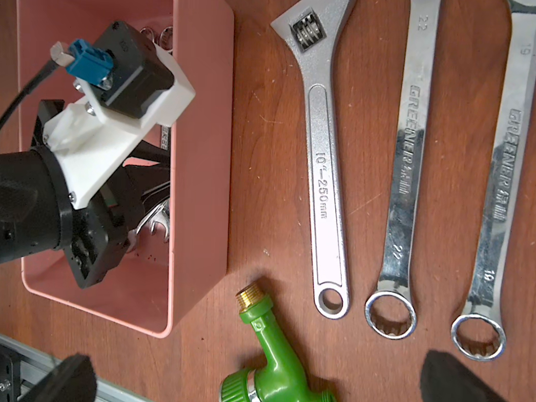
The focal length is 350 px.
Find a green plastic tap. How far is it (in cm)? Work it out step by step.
Position in the image: (254, 390)
Opposite edges: (219, 401), (295, 352)
Apparent span = √((295 - 219)² + (401 - 352)²) = 90 px
Real span ≈ 6.7 cm
Distance from the camera = focal length × real span / apparent span = 350 × 6.7 / 90 = 26.1 cm
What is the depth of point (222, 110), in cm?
26.1
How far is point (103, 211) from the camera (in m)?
0.208
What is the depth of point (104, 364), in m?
0.367
